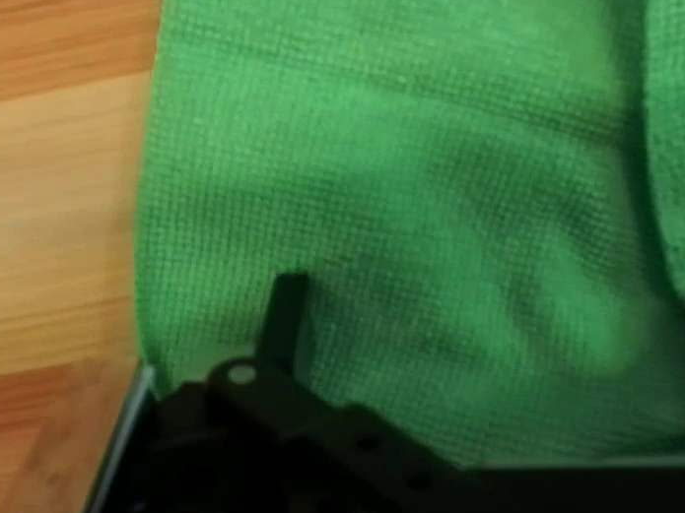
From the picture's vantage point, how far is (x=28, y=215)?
159 mm

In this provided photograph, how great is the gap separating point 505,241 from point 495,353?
2.4 cm

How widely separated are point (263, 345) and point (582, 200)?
0.070 meters

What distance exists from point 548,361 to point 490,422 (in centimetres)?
1.8

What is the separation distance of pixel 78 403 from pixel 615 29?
116 millimetres

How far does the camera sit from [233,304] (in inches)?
6.11

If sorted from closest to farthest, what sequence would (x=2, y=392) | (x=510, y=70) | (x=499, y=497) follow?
(x=499, y=497)
(x=510, y=70)
(x=2, y=392)

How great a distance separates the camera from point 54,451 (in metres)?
0.099

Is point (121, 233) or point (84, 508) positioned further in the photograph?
point (121, 233)

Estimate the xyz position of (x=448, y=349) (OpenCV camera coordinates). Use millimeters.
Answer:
(23, 20, 153)

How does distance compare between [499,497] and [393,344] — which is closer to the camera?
[499,497]

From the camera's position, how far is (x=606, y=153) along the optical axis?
14.2 centimetres

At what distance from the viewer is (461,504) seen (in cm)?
8.0

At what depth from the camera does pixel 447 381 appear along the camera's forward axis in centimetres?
15.5

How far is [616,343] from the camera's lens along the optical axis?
0.151m

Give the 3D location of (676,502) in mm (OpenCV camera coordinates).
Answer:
(42, 31, 89)

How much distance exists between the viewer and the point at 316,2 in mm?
141

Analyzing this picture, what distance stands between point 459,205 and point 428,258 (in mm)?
13

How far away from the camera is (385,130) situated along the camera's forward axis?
144mm

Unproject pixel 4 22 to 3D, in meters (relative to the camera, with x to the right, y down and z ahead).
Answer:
(-0.066, -0.046, 0.145)

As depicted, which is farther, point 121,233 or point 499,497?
point 121,233

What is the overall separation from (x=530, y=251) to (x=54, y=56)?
0.342 ft

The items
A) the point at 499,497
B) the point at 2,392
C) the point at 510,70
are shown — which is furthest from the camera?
the point at 2,392
